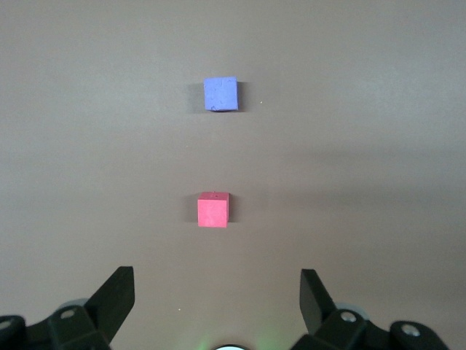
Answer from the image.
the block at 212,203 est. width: 0.062 m
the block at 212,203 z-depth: 0.580 m
